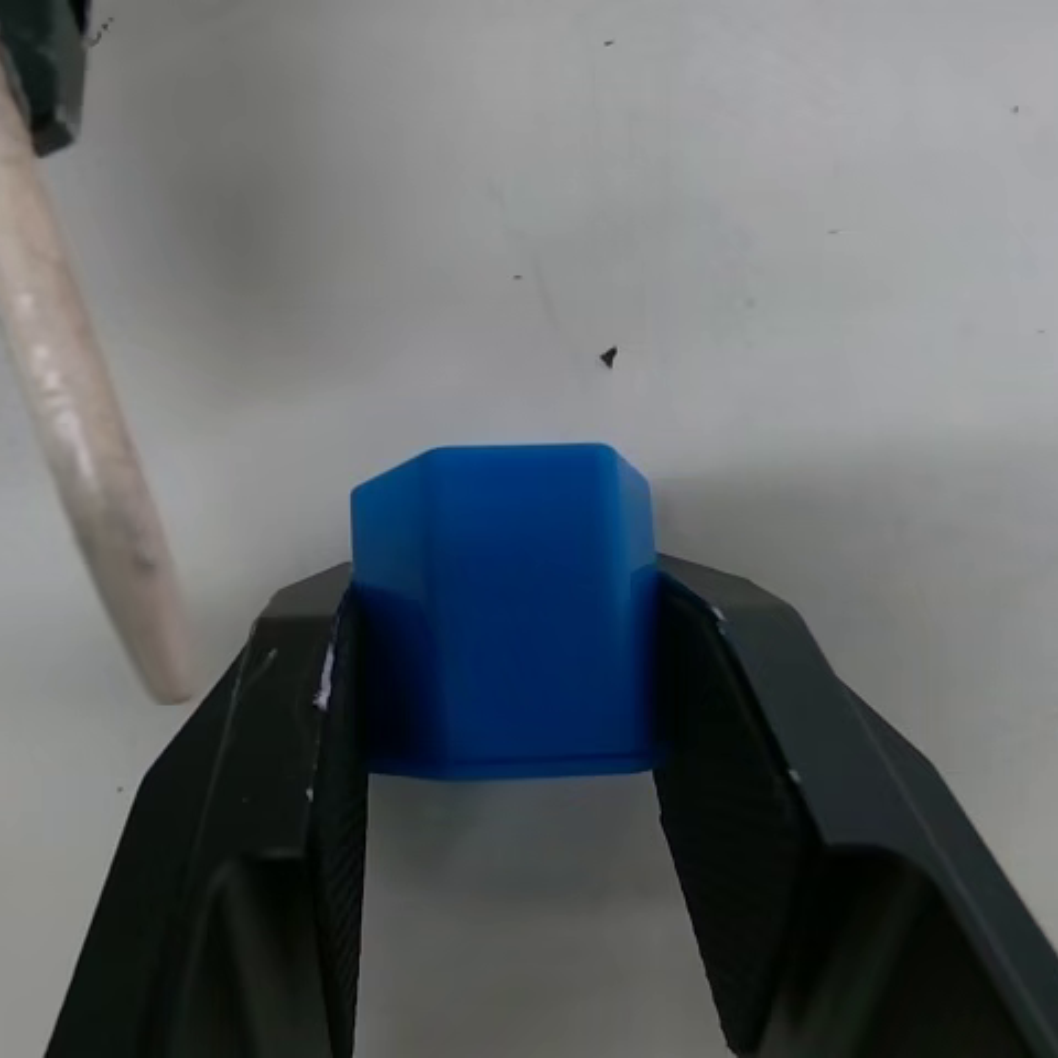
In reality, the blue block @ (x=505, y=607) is 0.028 m wide.
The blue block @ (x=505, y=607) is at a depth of 0.076 m.
